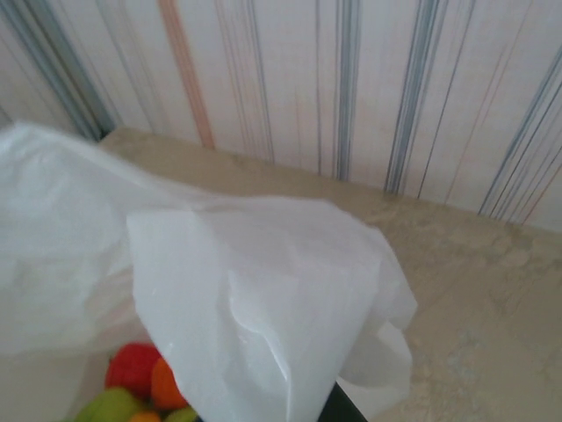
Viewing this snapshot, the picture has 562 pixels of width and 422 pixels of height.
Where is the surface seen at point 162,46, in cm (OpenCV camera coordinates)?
(-18.6, -25.8, 54.6)

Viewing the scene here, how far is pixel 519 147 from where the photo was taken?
410mm

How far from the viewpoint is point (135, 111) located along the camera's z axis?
699 millimetres

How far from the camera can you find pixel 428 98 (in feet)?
1.37

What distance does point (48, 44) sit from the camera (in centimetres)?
62.9

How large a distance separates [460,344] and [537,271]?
0.494 ft

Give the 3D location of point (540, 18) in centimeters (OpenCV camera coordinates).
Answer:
(24.2, -17.6, 31.8)

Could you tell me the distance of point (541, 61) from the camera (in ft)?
1.12

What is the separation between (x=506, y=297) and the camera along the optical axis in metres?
0.42

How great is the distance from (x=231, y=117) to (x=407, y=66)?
0.979 feet

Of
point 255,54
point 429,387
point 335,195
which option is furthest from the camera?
point 335,195

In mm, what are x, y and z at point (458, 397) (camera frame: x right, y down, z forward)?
(186, 195, 354)

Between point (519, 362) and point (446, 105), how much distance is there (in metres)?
0.30

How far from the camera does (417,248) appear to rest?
476 millimetres

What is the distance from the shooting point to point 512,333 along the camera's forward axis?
38.9 cm

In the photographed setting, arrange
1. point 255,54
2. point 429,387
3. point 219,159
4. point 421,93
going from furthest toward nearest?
point 219,159, point 255,54, point 421,93, point 429,387

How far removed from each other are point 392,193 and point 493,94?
20.2cm

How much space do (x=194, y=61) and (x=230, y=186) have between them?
0.21 meters

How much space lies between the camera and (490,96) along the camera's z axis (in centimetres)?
38.4

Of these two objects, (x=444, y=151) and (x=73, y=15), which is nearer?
(x=444, y=151)

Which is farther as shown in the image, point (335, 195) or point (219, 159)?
point (219, 159)

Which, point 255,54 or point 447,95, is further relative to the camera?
point 255,54

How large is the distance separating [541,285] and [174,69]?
61.2 centimetres
